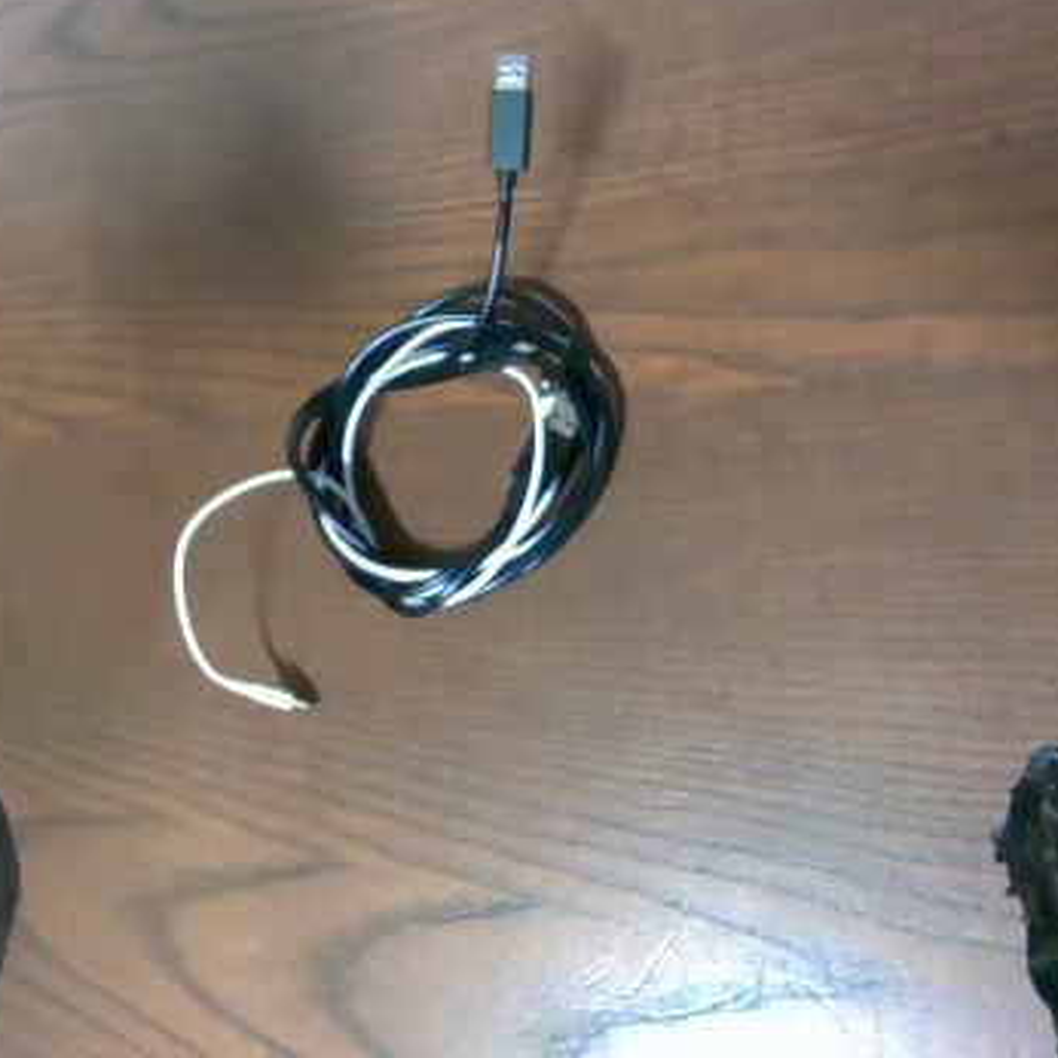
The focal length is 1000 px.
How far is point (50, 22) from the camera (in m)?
0.59
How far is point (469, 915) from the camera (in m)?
0.35
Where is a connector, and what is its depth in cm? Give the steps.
Location: (509, 136)
Endpoints: (507, 173), (514, 57)
Span in the image = √((514 − 507)² + (173 − 57)²) = 116 px
True span ≈ 3.9 cm
Distance = focal length × true span / span in the image = 1000 × 3.9 / 116 = 33.6 cm
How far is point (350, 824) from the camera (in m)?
0.38
